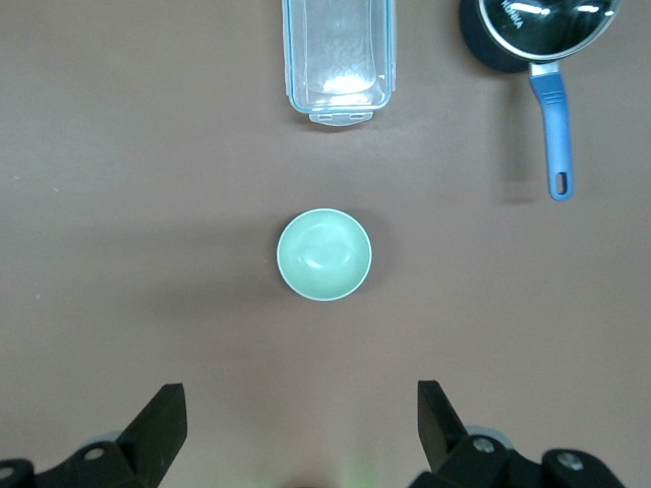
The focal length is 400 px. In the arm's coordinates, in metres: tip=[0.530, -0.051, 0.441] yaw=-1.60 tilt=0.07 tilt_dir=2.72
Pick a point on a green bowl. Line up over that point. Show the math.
Green bowl: pixel (323, 254)
Going straight down, the gripper lands at: (325, 233)
Gap right in the image: about -0.003 m
Gap up in the image: about -0.033 m
Image right, in the arm's axes = (cos(yaw), sin(yaw)) = (cos(-1.60), sin(-1.60)) = (-0.029, -1.000)
Image up, in the arm's axes = (-sin(yaw), cos(yaw)) = (1.000, -0.029)
Move = gap right * image right + gap up * image up = -0.003 * (-0.029, -1.000) + (-0.033) * (1.000, -0.029) = (-0.033, 0.004) m
New position = tip + move = (0.530, -0.051) + (-0.033, 0.004) = (0.497, -0.047) m
Distance to move = sqrt((-0.033)^2 + 0.004^2) = 0.033 m
Lined up to begin with (within 0.02 m)? 0.033 >= 0.02, so no
